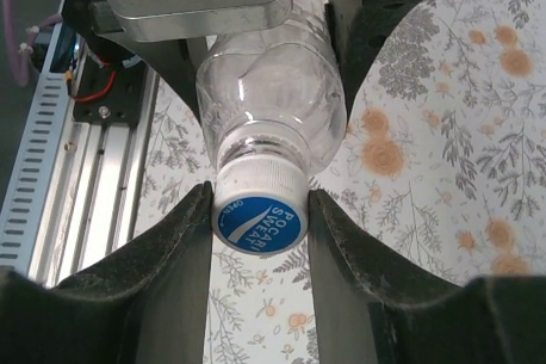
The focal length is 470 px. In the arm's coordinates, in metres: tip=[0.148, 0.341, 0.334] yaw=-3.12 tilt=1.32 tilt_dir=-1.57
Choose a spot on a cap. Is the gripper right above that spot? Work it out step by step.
Cap: pixel (261, 218)
Spot straight below the gripper: (261, 198)
Error right in the picture ~ 0.000 m
Error up in the picture ~ -0.010 m
Picture right, in the arm's axes = (cos(yaw), sin(yaw)) = (cos(-3.12), sin(-3.12)) = (-1.000, -0.022)
Picture up, in the arm's axes = (-sin(yaw), cos(yaw)) = (0.022, -1.000)
Move = error right * picture right + error up * picture up = 0.000 * (-1.000, -0.022) + (-0.010) * (0.022, -1.000) = (0.000, 0.010) m
Goal = tip + move = (0.148, 0.341) + (0.000, 0.010) = (0.148, 0.351) m
Distance to move = sqrt(0.000**2 + 0.010**2) = 0.010 m
Lined up (within 0.02 m)? 0.010 < 0.02, so yes
